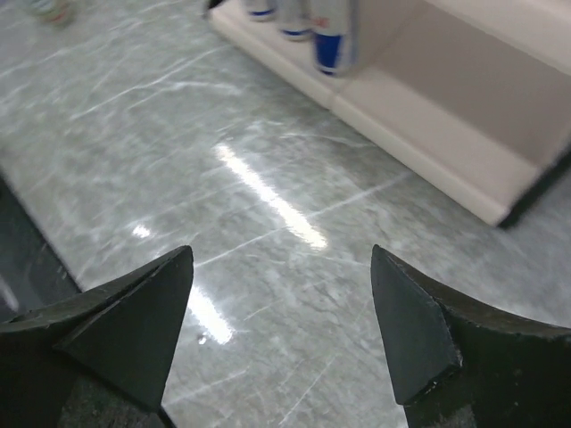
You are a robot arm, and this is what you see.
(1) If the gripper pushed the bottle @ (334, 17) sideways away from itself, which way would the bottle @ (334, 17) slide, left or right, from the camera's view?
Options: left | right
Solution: right
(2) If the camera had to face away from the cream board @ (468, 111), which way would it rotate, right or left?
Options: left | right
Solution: left
